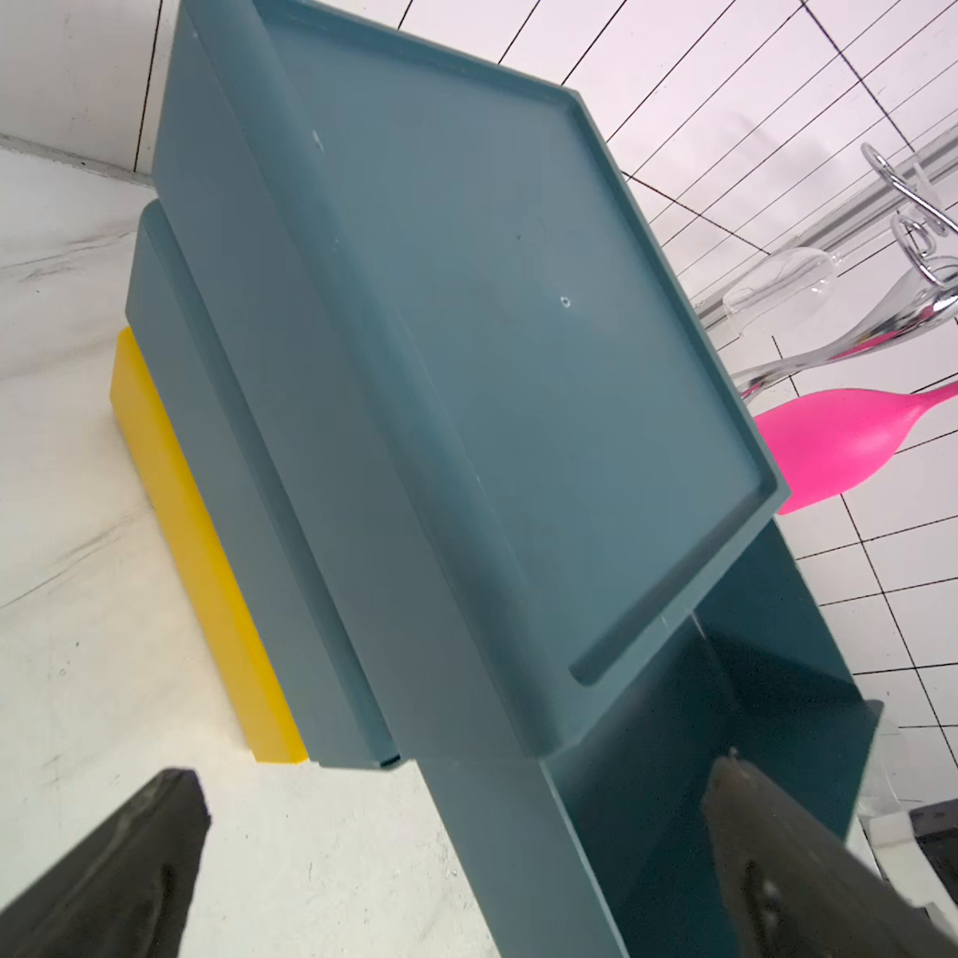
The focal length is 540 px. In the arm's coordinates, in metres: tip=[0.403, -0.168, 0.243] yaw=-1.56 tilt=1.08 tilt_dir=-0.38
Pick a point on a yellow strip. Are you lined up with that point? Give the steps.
Yellow strip: pixel (208, 580)
Where the gripper would land if it went straight down: (165, 786)
Error right in the image ≈ -0.009 m, after correcting for the viewing angle (in raw pixels, the point is right of the landing spot)
Error up in the image ≈ 0.078 m
Image right, in the arm's axes = (cos(yaw), sin(yaw)) = (cos(-1.56), sin(-1.56)) = (0.011, -1.000)
Image up, in the arm's axes = (-sin(yaw), cos(yaw)) = (1.000, 0.011)
Move = error right × image right + error up × image up = -0.009 × (0.011, -1.000) + 0.078 × (1.000, 0.011) = (0.078, 0.010) m
Target = tip + move = (0.403, -0.168) + (0.078, 0.010) = (0.481, -0.158) m
Distance to move = √(0.078² + 0.010²) = 0.079 m
Lined up (within 0.02 m)? 0.079 ≥ 0.02, so no
